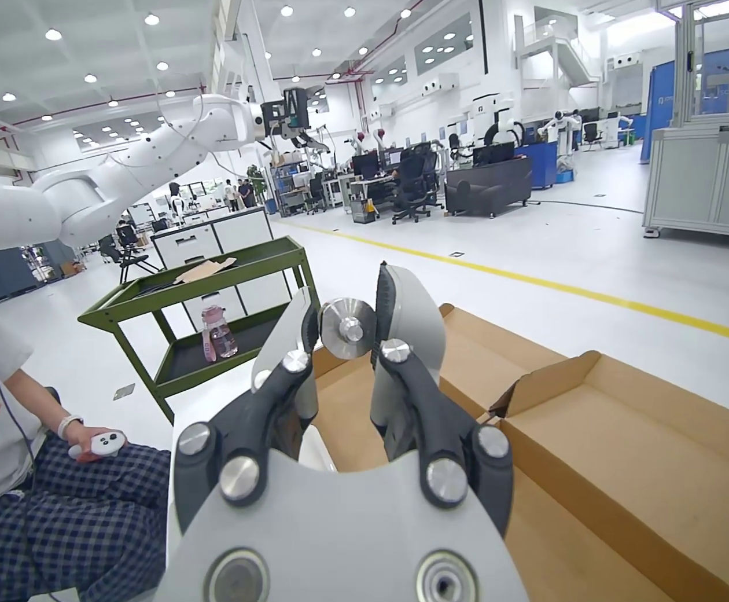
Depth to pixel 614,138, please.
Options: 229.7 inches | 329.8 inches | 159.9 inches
229.7 inches

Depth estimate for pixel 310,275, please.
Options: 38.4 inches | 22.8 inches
38.4 inches

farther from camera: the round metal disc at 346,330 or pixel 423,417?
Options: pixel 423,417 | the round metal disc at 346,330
the round metal disc at 346,330

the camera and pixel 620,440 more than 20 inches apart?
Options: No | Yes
No

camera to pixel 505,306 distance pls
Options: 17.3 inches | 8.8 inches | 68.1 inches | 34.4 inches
68.1 inches

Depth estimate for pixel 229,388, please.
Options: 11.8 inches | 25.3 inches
25.3 inches

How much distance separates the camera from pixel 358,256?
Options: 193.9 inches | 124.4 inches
124.4 inches

